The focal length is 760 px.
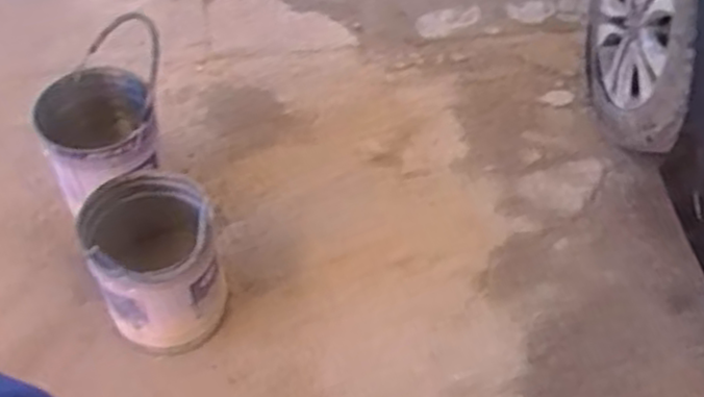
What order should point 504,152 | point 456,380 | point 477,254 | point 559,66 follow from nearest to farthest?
point 456,380
point 477,254
point 504,152
point 559,66

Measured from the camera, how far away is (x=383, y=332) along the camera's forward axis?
182.2 centimetres

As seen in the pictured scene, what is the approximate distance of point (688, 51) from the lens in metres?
1.768

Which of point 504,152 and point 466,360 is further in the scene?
point 504,152

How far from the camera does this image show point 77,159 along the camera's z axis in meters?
1.755

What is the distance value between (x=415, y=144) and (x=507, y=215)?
1.174ft

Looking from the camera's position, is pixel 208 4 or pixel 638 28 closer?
pixel 638 28

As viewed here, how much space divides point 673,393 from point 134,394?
123.0cm

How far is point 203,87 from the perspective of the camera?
2.398m

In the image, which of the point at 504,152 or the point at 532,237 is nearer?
the point at 532,237

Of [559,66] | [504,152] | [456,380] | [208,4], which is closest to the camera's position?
[456,380]

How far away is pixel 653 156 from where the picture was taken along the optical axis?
6.891ft

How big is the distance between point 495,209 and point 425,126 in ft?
1.175

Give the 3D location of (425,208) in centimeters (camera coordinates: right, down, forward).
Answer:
(20.1, 2.8, 207.8)

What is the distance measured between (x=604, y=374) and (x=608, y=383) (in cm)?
2.3

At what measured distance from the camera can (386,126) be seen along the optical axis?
227.8 centimetres

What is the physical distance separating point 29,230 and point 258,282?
0.655 metres

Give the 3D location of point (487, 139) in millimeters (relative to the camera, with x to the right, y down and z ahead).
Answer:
(404, -177, 2258)

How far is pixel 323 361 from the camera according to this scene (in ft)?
5.846

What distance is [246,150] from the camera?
2234 mm

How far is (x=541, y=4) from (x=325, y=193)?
1.208 meters

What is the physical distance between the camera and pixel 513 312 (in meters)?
1.844

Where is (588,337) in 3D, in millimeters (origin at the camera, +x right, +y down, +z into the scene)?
(564, 330, 1810)
